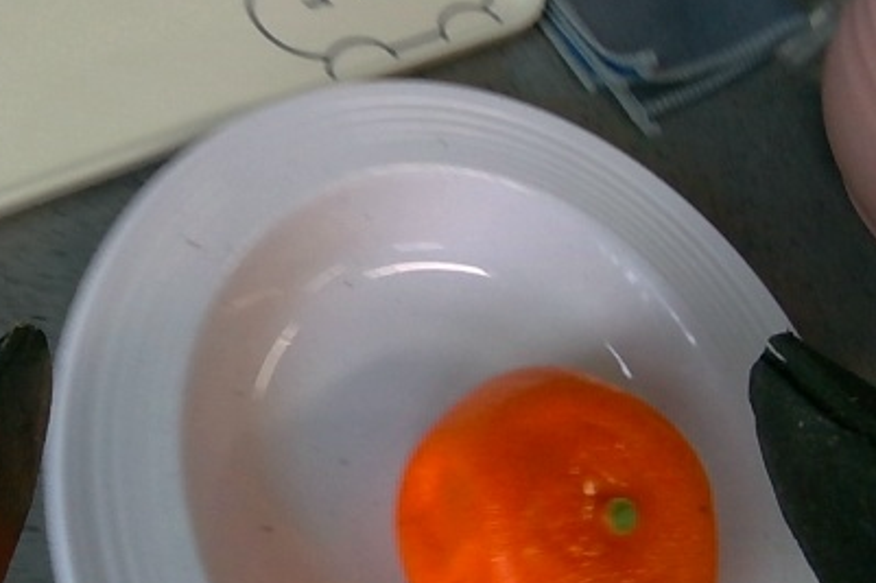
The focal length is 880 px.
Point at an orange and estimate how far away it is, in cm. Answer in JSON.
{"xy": [551, 509], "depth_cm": 17.9}
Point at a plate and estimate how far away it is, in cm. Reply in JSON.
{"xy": [363, 250], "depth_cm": 26.2}
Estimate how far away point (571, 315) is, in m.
0.270
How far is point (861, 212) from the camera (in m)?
0.345
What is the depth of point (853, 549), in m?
0.084
